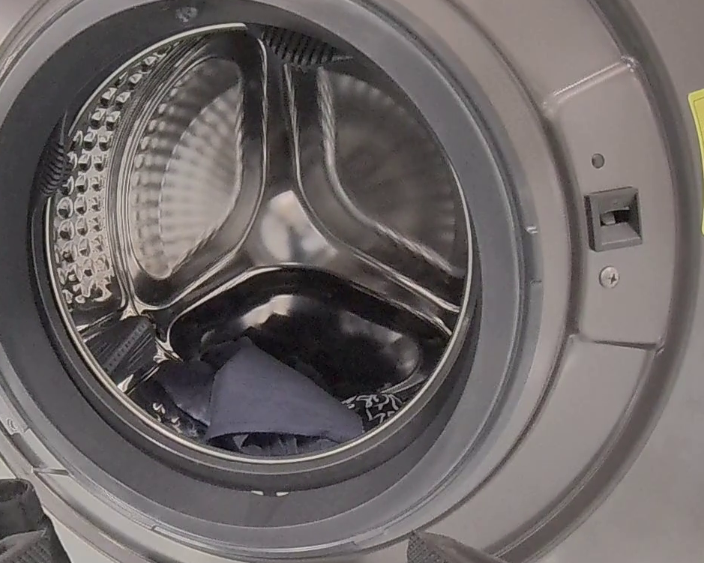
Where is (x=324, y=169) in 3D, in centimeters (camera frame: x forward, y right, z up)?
(41.7, -2.6, 11.9)

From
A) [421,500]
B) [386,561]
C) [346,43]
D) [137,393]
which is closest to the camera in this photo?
[346,43]

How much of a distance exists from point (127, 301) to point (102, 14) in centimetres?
43.3

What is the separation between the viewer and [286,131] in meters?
0.410

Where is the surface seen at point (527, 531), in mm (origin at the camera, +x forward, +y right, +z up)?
(182, 101, -124)

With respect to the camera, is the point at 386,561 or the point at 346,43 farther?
the point at 386,561

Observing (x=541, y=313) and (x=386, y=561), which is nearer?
(x=541, y=313)

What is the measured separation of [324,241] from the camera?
43.4 cm

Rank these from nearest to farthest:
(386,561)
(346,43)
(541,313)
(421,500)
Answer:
(346,43), (541,313), (421,500), (386,561)

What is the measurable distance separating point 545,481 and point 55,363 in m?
0.324

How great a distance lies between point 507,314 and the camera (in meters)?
0.153

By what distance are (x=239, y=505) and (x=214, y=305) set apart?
0.296m

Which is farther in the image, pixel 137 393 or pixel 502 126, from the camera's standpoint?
pixel 137 393

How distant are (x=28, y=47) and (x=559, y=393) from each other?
0.962 feet

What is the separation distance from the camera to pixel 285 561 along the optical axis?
8.01 inches

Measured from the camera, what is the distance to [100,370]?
0.890ft

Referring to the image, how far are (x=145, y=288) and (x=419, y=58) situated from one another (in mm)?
474

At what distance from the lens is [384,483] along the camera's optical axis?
0.649 feet

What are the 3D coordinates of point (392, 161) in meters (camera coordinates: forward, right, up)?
(0.424, 0.046, 0.126)

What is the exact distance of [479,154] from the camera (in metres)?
0.139

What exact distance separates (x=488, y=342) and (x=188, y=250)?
16.03 inches

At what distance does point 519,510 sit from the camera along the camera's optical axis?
0.181m

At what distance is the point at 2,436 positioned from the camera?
0.675 feet
